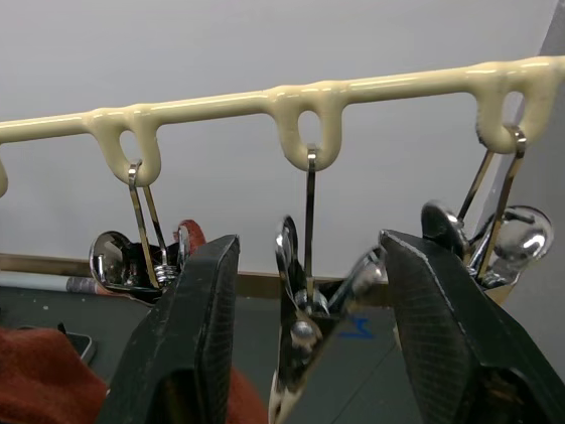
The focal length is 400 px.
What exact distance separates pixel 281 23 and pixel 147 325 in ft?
2.404

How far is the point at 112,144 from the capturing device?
97 mm

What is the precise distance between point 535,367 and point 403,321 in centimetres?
3.2

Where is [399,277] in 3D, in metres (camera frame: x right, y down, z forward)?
(0.027, 0.015, 0.093)

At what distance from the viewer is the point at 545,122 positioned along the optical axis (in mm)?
90

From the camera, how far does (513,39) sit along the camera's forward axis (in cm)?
67.5

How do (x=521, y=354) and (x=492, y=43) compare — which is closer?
(x=521, y=354)

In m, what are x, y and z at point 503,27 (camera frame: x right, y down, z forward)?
(0.376, -0.313, 0.664)

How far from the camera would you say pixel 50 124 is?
9.9 centimetres

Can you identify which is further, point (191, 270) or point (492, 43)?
point (492, 43)

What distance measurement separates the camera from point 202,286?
2.92 inches

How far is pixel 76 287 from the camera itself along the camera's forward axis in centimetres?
117.9

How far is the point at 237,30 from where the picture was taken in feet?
2.366

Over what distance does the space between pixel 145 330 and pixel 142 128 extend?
0.050 meters

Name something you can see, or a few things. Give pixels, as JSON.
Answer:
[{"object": "bare metal clip", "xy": [300, 335]}]

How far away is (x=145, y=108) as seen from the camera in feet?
0.313

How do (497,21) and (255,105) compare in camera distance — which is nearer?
(255,105)

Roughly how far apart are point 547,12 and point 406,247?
0.768 metres
